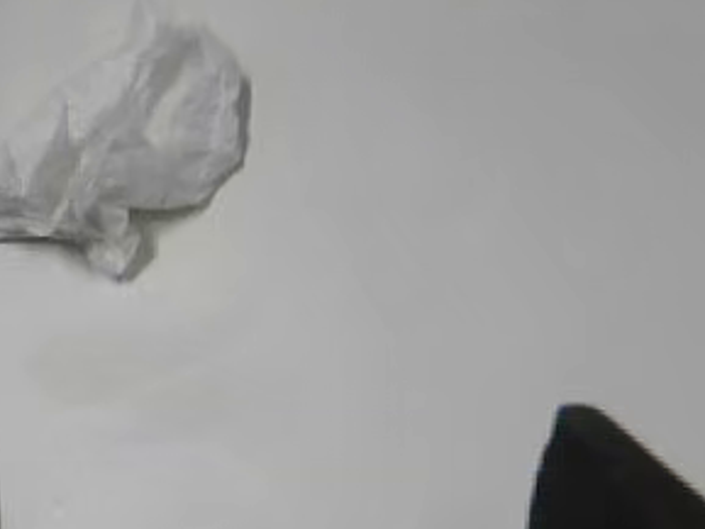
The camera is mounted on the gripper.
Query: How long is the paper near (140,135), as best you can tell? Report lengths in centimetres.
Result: around 6.7 centimeters
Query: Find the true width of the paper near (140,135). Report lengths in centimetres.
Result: around 4.0 centimeters
